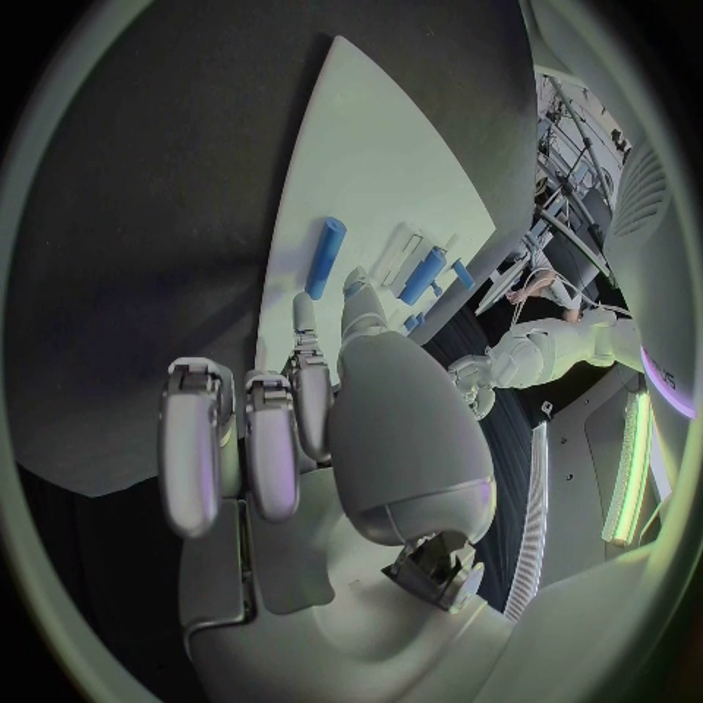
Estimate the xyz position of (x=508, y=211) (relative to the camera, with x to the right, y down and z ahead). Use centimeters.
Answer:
(31.0, -21.2, 26.3)

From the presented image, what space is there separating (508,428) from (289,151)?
2.537 meters

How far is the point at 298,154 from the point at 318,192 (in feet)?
0.078

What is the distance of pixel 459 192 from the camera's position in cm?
15.9

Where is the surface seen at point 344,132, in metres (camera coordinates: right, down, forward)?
(0.000, -0.090, 0.078)

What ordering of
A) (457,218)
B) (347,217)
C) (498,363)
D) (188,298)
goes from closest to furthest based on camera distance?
(188,298) → (347,217) → (457,218) → (498,363)

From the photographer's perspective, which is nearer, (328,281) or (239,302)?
(239,302)

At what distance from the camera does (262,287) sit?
0.130m

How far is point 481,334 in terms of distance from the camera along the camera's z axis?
2099 millimetres

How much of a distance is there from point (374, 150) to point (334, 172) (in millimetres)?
27

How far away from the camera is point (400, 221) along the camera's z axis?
15.3 centimetres

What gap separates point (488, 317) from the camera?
2.139 metres

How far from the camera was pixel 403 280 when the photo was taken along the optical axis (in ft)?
0.666

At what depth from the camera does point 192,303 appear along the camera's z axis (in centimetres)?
10.2

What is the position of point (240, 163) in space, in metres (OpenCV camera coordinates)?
(-0.048, -0.068, 0.067)

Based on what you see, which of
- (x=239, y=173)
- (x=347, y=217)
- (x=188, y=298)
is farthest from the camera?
(x=347, y=217)

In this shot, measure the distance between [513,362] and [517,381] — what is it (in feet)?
0.128

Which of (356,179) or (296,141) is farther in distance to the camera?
(356,179)

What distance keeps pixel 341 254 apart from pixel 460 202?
0.150 m

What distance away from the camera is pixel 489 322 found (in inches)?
83.96

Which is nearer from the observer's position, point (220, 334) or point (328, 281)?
point (220, 334)

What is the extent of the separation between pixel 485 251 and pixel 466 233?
190 millimetres

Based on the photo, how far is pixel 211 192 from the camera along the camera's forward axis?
6.8cm
